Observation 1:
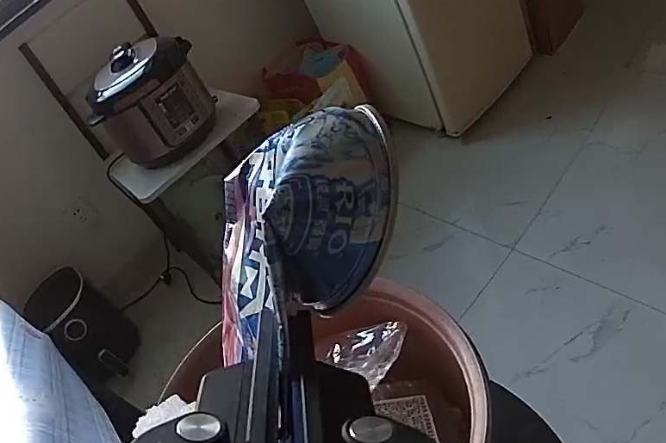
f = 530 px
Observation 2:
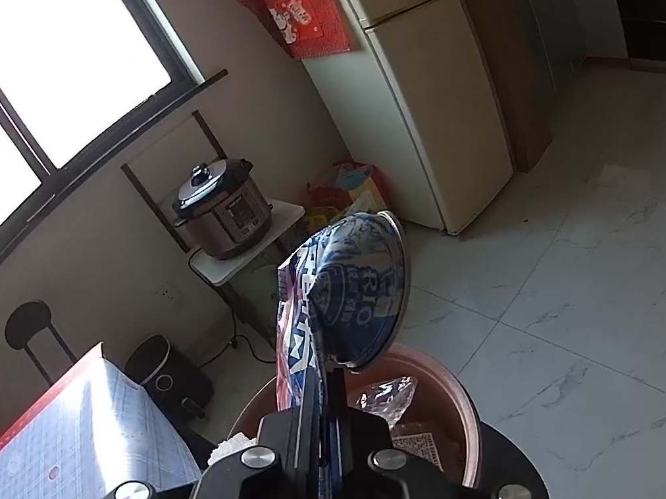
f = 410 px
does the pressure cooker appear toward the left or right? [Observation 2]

left

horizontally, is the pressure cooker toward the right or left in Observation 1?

left

